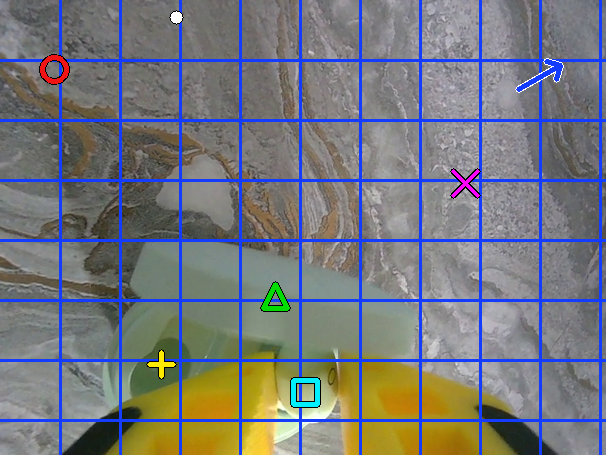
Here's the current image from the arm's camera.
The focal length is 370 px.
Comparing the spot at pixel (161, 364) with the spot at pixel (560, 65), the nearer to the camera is the spot at pixel (161, 364).
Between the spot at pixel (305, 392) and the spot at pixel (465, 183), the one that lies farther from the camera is the spot at pixel (465, 183).
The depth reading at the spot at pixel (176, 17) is 10 cm.
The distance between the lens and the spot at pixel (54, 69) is 9 cm.
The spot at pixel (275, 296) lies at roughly 6 cm from the camera.
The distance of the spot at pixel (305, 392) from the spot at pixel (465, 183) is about 10 cm.
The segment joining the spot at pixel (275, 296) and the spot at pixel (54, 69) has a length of 8 cm.
